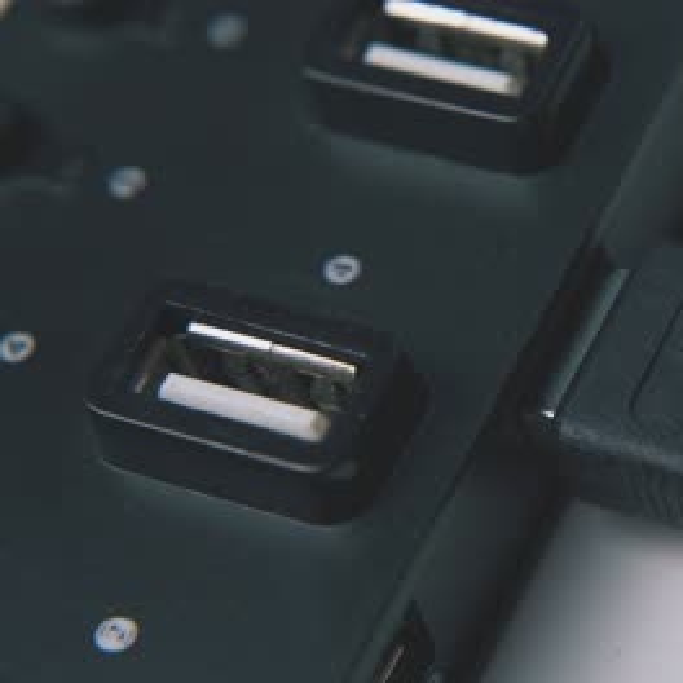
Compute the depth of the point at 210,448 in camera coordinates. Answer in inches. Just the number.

6.4

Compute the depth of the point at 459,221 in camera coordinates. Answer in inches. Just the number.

6.8

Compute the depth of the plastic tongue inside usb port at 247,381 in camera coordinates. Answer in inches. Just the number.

6.6

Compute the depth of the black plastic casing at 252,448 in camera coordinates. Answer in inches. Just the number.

6.3

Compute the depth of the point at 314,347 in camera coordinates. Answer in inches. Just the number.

6.5

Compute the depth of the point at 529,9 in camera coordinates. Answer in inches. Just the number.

6.9

